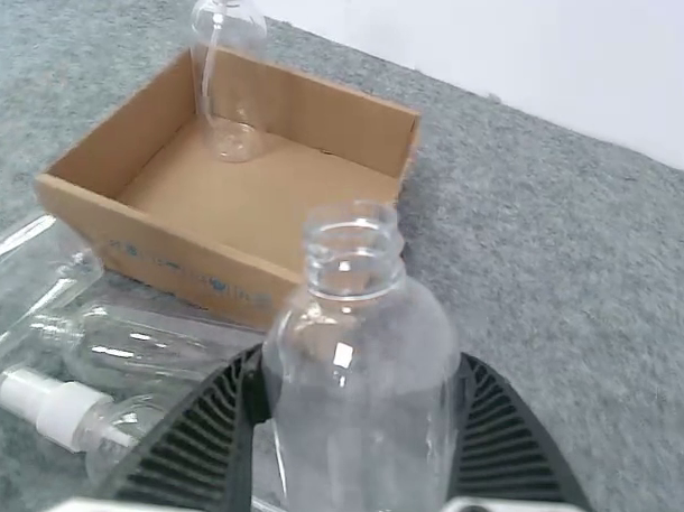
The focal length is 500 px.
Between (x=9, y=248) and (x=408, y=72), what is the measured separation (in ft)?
1.19

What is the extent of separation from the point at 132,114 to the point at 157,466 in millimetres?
289

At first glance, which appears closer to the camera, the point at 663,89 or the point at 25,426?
the point at 25,426

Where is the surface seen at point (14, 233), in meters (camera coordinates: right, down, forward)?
(-0.187, -0.013, 0.294)

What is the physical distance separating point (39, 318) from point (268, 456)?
14.0 cm

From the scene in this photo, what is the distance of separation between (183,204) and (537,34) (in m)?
0.34

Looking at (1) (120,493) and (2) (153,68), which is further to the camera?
(2) (153,68)

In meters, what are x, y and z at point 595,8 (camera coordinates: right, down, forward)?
(0.211, -0.206, 0.418)

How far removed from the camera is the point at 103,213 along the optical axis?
10.21 inches

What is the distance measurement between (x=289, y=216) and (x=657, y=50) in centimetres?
34.4

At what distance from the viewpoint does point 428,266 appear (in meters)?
0.33

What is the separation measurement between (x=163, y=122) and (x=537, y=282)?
0.28 m

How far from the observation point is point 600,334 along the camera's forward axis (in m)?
0.32

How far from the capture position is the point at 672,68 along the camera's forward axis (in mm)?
426

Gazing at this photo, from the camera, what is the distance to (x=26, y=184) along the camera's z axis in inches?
12.92

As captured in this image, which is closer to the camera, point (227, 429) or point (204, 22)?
point (227, 429)

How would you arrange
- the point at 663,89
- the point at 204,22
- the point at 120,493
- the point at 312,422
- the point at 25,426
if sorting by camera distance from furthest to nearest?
the point at 663,89 > the point at 204,22 > the point at 25,426 > the point at 312,422 > the point at 120,493

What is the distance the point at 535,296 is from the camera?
330mm

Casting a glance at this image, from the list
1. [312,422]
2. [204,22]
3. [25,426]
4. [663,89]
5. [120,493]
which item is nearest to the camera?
[120,493]

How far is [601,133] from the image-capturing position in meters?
0.48

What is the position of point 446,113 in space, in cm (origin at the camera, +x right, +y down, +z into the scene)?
(9.3, -12.6, 44.5)

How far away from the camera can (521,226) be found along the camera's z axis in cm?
36.8

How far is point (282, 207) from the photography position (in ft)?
1.14
